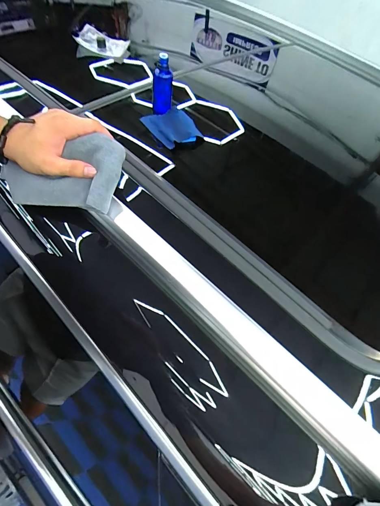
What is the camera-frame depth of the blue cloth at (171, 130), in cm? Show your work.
Edge pixels: (140, 119), (202, 138)
Real size across the view ~ 12.3 cm
Size in pixels = sqrt((202 - 140)**2 + (138 - 119)**2) = 65 px
Focal length ~ 280 px
Distance from the camera = focal length * real size / size in pixels = 280 * 12.3 / 65 = 53.0 cm
